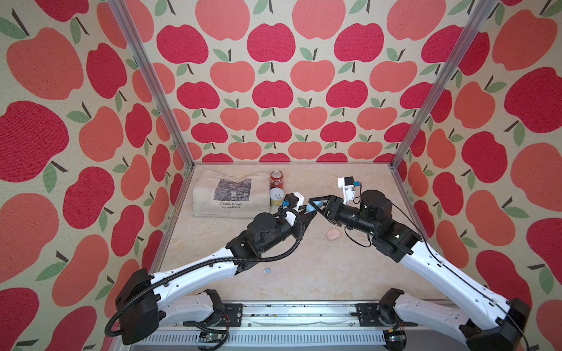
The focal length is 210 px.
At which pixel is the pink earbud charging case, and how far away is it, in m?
(332, 234), 0.928 m
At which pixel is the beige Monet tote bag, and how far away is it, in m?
(216, 194), 0.993 m
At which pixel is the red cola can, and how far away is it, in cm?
(277, 180), 103.0 cm
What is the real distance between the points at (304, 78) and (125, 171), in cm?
79.5
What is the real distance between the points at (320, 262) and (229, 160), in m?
0.769
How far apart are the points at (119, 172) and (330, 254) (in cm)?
84.5
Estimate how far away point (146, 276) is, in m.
0.437
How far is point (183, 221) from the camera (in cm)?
100.9
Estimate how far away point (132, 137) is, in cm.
79.7
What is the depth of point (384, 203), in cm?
50.4
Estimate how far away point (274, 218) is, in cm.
54.1
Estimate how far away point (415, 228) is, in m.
0.981
